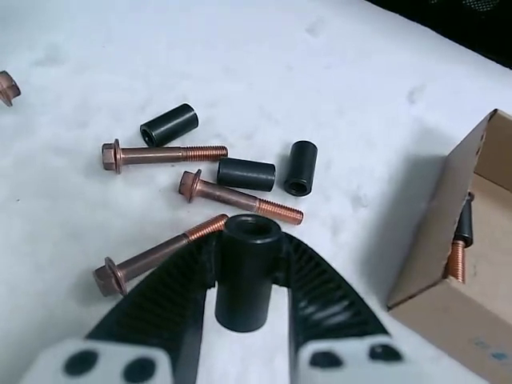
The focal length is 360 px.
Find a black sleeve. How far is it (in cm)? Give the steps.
Location: (245, 271)
Endpoints: (244, 332), (258, 216)
Span in the image = sqrt((258 - 244)^2 + (332 - 216)^2) = 117 px
Actual span ≈ 4.3 cm
Distance from the camera = focal length * actual span / span in the image = 360 * 4.3 / 117 = 13.2 cm
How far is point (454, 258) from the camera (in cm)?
21.1
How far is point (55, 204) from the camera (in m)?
0.192
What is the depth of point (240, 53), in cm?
29.7
